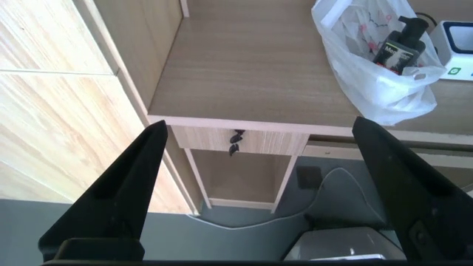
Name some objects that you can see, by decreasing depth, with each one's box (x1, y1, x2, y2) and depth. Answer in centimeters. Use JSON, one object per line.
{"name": "white plastic bag", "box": [312, 0, 446, 126], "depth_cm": 58.9}
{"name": "wooden cabinet", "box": [0, 73, 192, 213], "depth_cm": 51.0}
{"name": "white electronic device", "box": [429, 21, 473, 81], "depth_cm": 49.2}
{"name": "black pump bottle", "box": [373, 16, 429, 75], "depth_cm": 43.3}
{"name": "wooden cabinet", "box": [0, 0, 117, 74], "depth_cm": 31.0}

